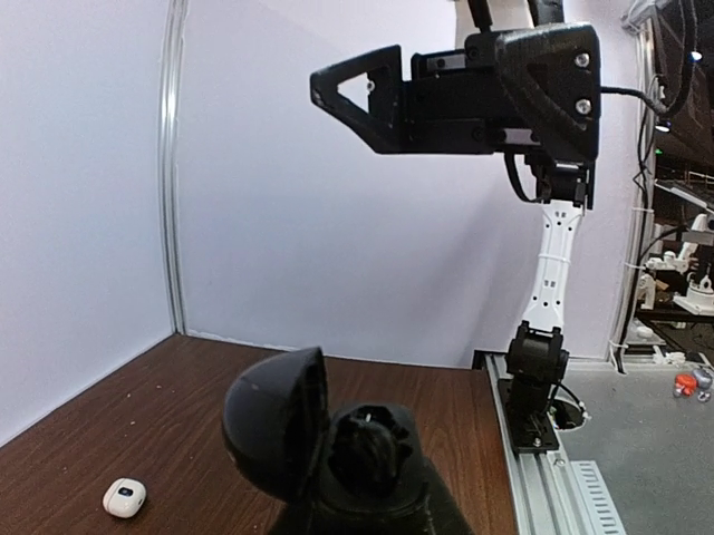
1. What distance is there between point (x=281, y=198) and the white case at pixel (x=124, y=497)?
606 millimetres
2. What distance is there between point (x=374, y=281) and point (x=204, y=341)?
405 millimetres
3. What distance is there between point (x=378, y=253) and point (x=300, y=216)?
176 millimetres
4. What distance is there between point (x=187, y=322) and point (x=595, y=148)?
931 millimetres
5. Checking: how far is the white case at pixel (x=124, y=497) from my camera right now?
305 millimetres
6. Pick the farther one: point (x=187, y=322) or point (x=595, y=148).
point (x=187, y=322)
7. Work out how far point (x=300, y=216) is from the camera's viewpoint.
747 millimetres
